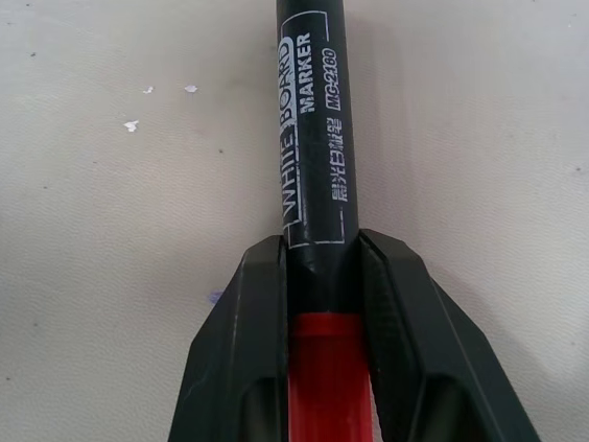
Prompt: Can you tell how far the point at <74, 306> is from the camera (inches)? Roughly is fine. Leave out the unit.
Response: 4

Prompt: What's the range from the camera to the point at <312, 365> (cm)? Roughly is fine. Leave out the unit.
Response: 8

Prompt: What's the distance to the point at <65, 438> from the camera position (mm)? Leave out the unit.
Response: 95

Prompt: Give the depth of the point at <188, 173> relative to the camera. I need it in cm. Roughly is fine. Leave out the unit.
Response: 11

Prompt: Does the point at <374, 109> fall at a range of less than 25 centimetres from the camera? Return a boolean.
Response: True

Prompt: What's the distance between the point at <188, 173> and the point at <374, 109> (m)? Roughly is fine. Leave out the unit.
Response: 0.06

